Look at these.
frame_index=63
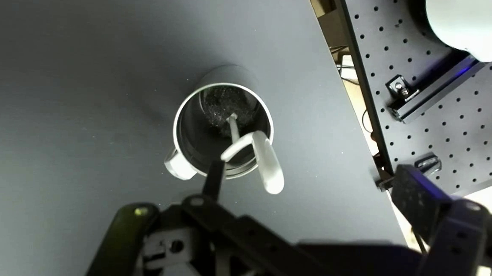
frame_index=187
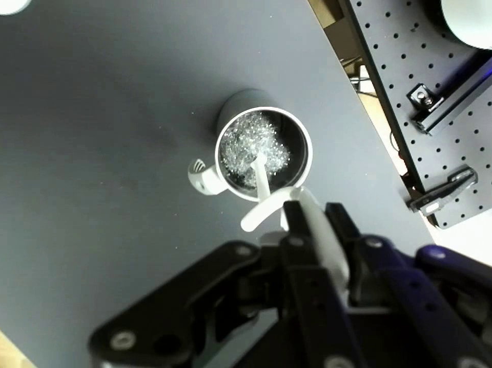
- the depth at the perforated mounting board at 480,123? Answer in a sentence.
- The perforated mounting board at 480,123 lies at roughly 556 millimeters from the camera.
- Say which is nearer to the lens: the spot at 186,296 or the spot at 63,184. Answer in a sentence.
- Weighing the spot at 186,296 against the spot at 63,184 for camera distance, the nearer is the spot at 186,296.
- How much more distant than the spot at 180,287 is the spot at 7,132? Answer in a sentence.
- Along the optical axis, the spot at 7,132 lies beyond the spot at 180,287 by 439 millimeters.
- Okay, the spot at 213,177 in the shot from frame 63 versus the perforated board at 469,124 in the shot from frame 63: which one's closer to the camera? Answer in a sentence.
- Of the spot at 213,177 in the shot from frame 63 and the perforated board at 469,124 in the shot from frame 63, the one in front from the camera's view is the spot at 213,177 in the shot from frame 63.
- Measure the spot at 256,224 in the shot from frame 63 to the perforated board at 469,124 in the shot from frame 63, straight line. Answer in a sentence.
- A straight line from the spot at 256,224 in the shot from frame 63 to the perforated board at 469,124 in the shot from frame 63 would be 552 millimeters long.
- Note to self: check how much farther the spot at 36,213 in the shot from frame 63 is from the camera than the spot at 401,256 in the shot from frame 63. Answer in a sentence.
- Relative to the spot at 401,256 in the shot from frame 63, the spot at 36,213 in the shot from frame 63 is further back by 441 millimeters.
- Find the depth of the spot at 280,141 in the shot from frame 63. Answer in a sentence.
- Seen from the camera, the spot at 280,141 in the shot from frame 63 lies at a depth of 506 millimeters.
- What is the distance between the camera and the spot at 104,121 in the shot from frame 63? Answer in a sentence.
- The camera is separated from the spot at 104,121 in the shot from frame 63 by 492 millimeters.
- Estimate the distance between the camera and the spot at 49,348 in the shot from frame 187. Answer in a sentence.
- The spot at 49,348 in the shot from frame 187 appears at a camera distance of 650 millimeters.
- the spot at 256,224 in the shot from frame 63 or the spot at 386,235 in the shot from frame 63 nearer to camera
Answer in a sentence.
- In the comparison between the spot at 256,224 in the shot from frame 63 and the spot at 386,235 in the shot from frame 63, the closer to the camera is the spot at 256,224 in the shot from frame 63.
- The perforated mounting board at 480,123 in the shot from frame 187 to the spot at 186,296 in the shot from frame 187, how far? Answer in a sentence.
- The distance from the perforated mounting board at 480,123 in the shot from frame 187 to the spot at 186,296 in the shot from frame 187 is 597 millimeters.
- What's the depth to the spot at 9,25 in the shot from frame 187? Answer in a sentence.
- The distance between the camera and the spot at 9,25 in the shot from frame 187 comes out to 500 millimeters.
